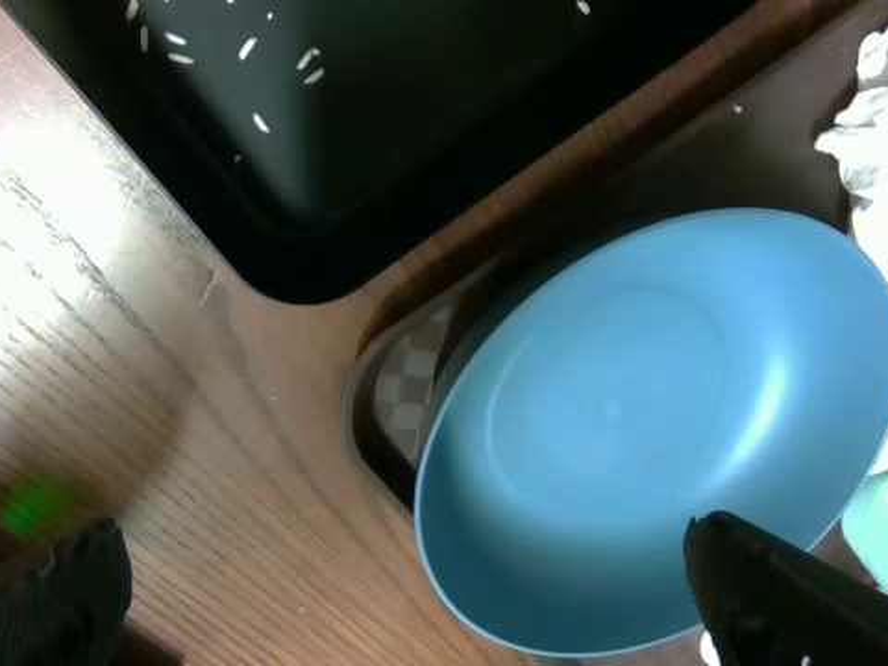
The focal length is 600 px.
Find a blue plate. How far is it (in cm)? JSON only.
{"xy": [672, 394], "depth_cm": 27.1}
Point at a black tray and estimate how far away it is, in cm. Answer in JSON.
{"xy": [467, 82], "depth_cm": 19.9}
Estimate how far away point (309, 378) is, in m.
0.236
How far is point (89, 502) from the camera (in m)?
0.238
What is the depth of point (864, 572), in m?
0.373
